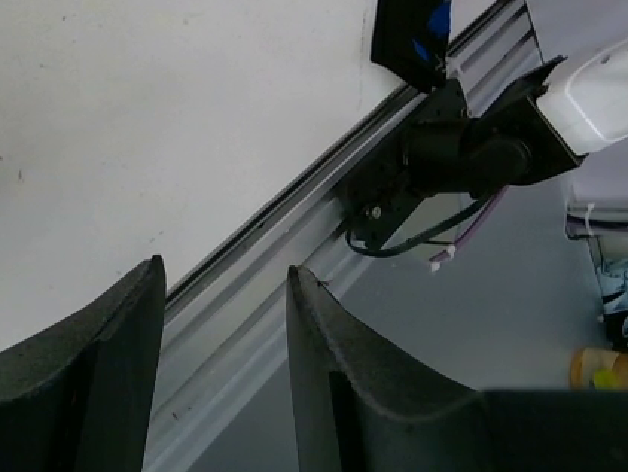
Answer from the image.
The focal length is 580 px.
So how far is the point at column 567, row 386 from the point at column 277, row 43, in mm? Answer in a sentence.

The straight-line distance between the point at column 567, row 386 and the point at column 277, row 43 is 610mm.

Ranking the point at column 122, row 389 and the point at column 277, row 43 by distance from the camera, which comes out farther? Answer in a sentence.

Depth comparison of the point at column 122, row 389 and the point at column 277, row 43: the farther is the point at column 277, row 43.

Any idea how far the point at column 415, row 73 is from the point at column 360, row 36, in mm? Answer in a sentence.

The straight-line distance between the point at column 415, row 73 and the point at column 360, row 36 is 63mm.

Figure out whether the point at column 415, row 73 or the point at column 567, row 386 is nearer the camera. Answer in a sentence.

Of the point at column 415, row 73 and the point at column 567, row 386, the one nearer the lens is the point at column 415, row 73.

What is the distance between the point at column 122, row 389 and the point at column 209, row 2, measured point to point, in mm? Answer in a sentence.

As the crow flies, the point at column 122, row 389 to the point at column 209, row 2 is 332mm.

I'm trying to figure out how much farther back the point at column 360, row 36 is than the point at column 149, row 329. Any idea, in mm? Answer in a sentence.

The point at column 360, row 36 is farther from the camera than the point at column 149, row 329 by 359mm.

